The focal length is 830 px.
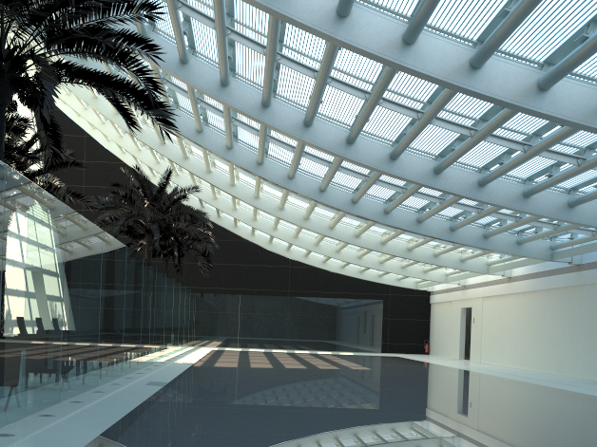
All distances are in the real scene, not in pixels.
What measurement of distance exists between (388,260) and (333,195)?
436 inches

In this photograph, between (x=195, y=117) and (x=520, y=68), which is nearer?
(x=520, y=68)

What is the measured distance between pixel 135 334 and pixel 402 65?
31.3ft

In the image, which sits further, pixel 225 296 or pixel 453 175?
pixel 225 296

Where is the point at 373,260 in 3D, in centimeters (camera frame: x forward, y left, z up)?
(3576, -318, -162)

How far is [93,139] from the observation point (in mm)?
42258

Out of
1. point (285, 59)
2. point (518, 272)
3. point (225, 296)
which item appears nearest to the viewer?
point (285, 59)

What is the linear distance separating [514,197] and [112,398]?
9.74 m

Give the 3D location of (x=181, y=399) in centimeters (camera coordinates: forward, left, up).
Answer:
(1247, 180, -270)

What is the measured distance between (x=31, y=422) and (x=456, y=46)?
7.35 meters

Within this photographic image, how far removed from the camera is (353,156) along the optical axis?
57.6 feet

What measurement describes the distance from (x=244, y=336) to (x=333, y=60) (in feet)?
92.4

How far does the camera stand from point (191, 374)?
1876 cm

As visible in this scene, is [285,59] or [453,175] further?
[453,175]

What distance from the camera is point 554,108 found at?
11601mm

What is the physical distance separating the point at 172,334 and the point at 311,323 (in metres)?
13.7

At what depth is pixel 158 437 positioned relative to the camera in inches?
319

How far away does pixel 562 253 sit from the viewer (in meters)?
23.1

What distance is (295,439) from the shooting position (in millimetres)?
8401

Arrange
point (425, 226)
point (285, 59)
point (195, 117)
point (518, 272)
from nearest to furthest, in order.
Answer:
point (285, 59) < point (195, 117) < point (425, 226) < point (518, 272)

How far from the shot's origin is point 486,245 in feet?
77.9

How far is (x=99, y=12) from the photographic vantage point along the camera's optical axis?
11880 mm

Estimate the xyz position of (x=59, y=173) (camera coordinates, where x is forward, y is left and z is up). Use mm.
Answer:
(41937, 12094, 2525)
